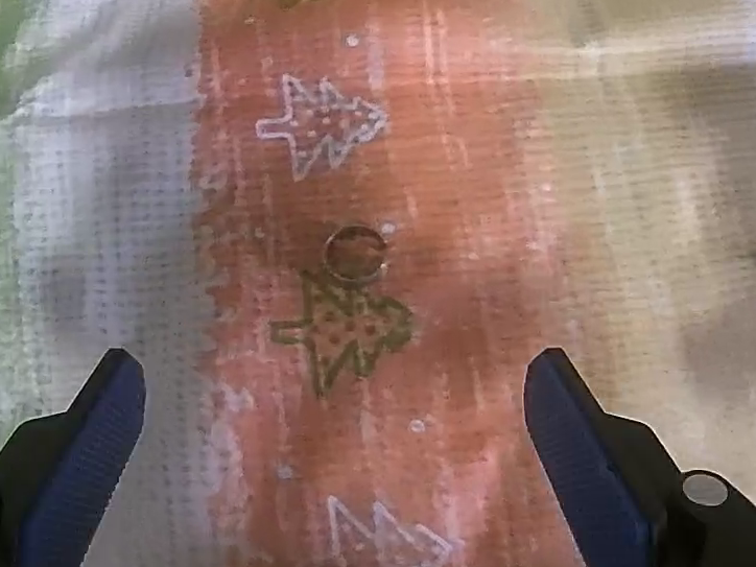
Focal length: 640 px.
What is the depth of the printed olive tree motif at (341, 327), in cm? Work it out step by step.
Real span ≈ 3.3 cm
Endpoints: (302, 283), (375, 366)
Span in the image = sqrt((375 - 302)^2 + (366 - 283)^2) = 111 px
Distance = focal length * real span / span in the image = 640 * 3.3 / 111 = 19.0 cm
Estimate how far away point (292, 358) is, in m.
0.180
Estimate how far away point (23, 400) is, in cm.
17.7
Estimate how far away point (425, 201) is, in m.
0.200
